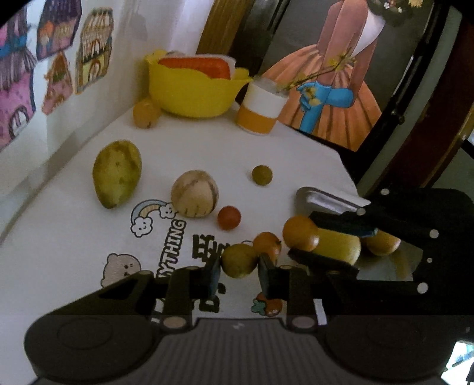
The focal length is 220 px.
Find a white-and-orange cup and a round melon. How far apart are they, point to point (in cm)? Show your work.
White-and-orange cup: pixel (260, 114), depth: about 39.2 cm
Round melon: pixel (195, 198), depth: about 20.1 cm
Difference in the image plane: about 18.6 cm
Depth difference = 39.2 - 20.1 = 19.1 cm
Distance = sqrt(difference in the image plane^2 + depth difference^2) = sqrt(18.6^2 + 19.1^2) = 26.7 cm
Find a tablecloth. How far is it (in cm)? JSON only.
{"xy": [266, 154], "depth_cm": 37.9}
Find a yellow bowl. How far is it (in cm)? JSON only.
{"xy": [192, 94], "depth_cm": 31.9}
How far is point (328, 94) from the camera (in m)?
0.727
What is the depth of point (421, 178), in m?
0.661
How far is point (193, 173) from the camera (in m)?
0.210
